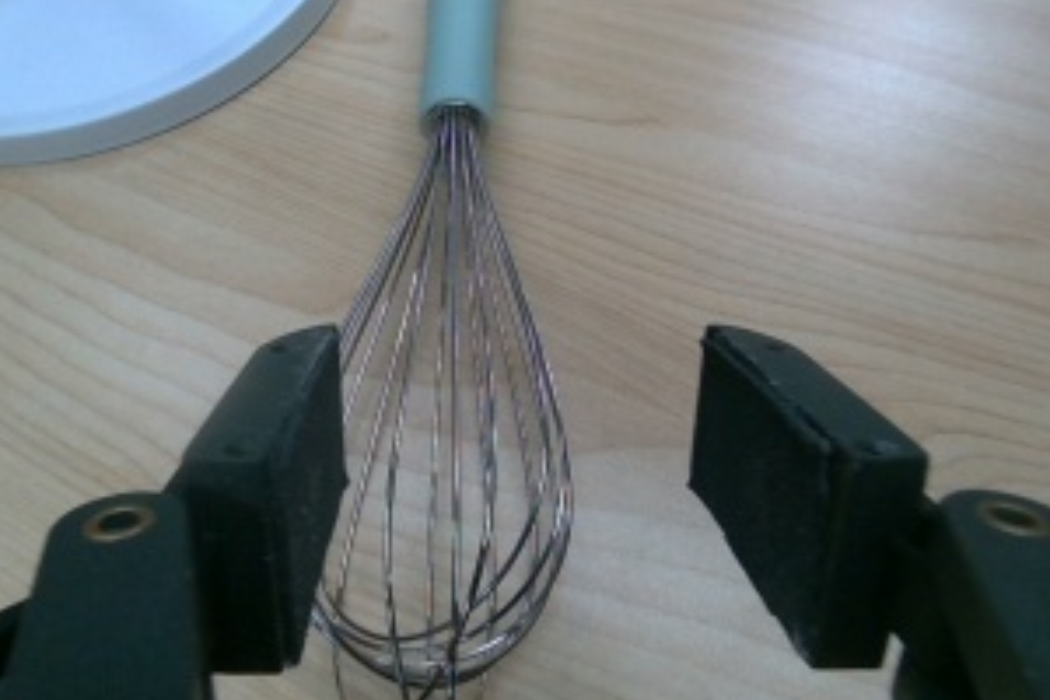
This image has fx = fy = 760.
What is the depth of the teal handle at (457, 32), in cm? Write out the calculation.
True span: about 2.1 cm
Edges: (429, 31), (495, 35)
Apparent span = sqrt((495 - 429)^2 + (35 - 31)^2) = 66 px
Depth = focal length * true span / apparent span = 760 * 2.1 / 66 = 24.2 cm
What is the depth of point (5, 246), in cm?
23.0
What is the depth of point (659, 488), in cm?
18.7
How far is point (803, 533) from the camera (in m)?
0.08
